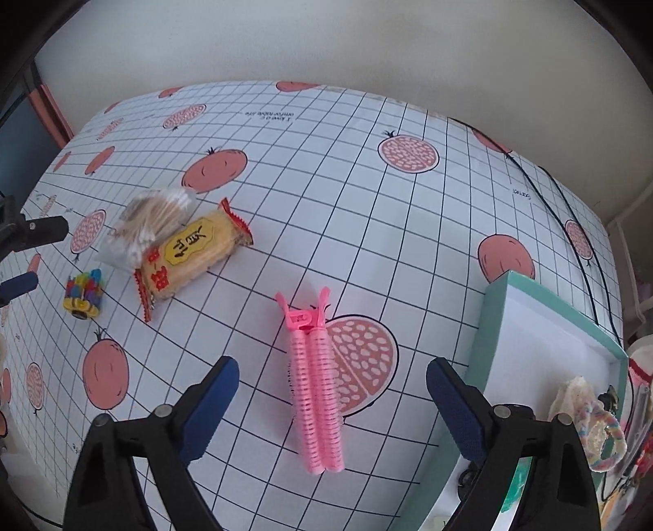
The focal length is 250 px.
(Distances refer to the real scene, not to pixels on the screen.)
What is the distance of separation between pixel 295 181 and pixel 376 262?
100 mm

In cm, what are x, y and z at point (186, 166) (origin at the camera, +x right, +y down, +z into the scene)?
(-15.4, -12.9, 21.2)

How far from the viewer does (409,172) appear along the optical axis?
210mm

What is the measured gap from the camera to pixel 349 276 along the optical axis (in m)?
0.171

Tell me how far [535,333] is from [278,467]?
0.215m

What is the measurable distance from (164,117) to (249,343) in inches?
15.31

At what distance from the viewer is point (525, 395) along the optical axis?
13.6 centimetres

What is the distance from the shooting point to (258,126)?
9.23 inches

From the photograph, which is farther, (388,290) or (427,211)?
(427,211)

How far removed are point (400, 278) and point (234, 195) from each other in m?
0.153

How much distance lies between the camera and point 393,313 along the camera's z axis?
16.2 cm

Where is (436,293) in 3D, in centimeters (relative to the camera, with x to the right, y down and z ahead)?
(7.5, 0.4, 16.8)

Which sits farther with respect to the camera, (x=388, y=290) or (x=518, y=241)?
(x=518, y=241)

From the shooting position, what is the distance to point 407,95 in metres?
0.306

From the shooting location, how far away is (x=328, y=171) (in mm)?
207

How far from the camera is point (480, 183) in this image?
213 mm

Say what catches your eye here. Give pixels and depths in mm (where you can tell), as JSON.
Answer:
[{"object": "pastel band", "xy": [591, 420]}, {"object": "pink hair-roller clip", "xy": [314, 388], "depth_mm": 124}, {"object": "black cable", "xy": [562, 221]}, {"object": "toy", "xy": [83, 292]}, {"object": "teal box", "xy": [489, 334], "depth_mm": 136}]
